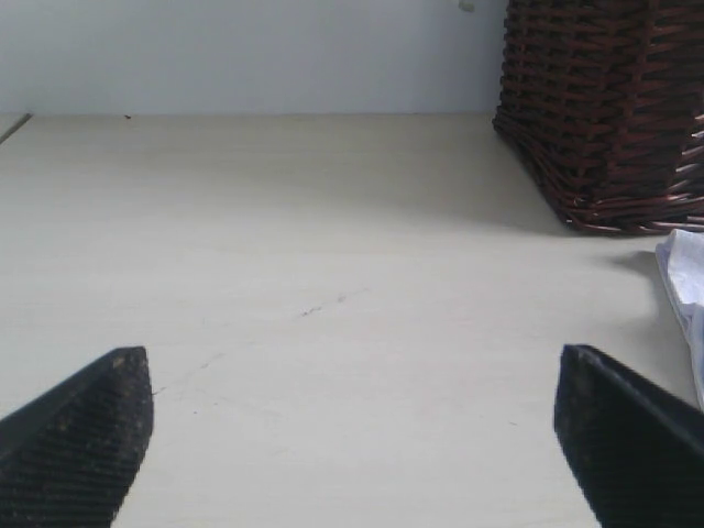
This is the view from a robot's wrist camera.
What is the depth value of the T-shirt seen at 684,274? about 16.2 in
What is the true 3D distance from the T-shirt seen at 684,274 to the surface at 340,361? about 10.7 in
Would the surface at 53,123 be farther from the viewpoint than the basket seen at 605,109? yes
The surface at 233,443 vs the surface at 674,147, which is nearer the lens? the surface at 233,443
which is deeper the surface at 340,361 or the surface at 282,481 the surface at 340,361
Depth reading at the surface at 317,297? about 15.3 in
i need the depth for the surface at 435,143 about 23.6 in
